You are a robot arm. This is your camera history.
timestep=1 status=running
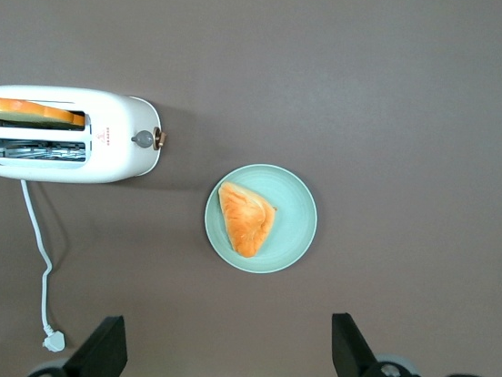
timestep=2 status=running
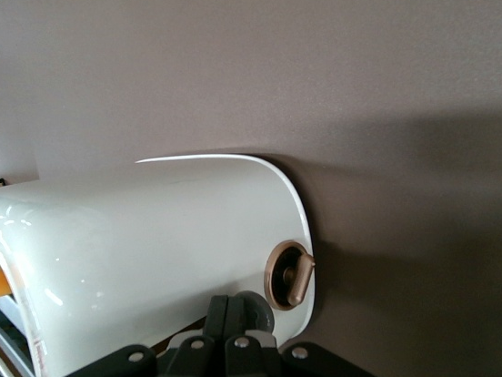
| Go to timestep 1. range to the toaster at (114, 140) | 47.1 centimeters |
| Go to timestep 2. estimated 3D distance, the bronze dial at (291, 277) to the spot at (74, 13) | 40.2 centimeters |
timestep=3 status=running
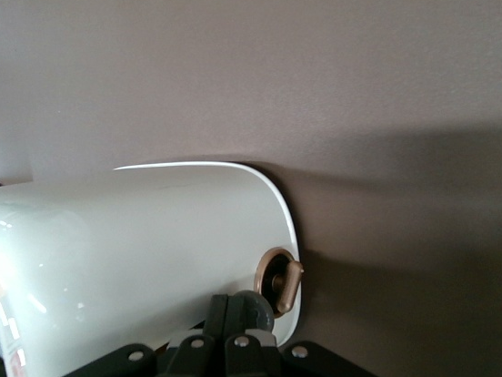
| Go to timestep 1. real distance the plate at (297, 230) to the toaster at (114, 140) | 34.7 centimeters |
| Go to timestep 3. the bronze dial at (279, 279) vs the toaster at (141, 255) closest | the toaster |
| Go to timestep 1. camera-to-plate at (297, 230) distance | 63.8 centimeters |
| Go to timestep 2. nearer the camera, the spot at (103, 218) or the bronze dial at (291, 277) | the spot at (103, 218) |
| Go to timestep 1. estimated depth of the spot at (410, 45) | 59.6 centimeters |
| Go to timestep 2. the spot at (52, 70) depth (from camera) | 48.1 centimeters |
